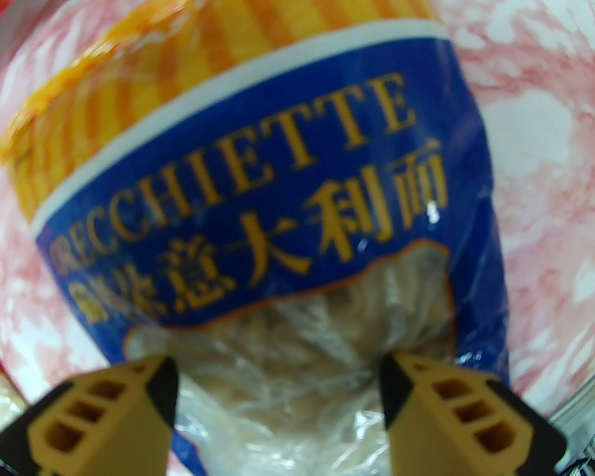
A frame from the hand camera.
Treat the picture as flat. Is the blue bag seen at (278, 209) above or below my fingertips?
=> Above
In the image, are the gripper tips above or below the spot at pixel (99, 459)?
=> Above
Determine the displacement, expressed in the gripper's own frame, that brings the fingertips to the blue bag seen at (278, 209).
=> 0.2 cm to the left, 5.4 cm up, 1.0 cm forward
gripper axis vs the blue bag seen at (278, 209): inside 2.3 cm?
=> No
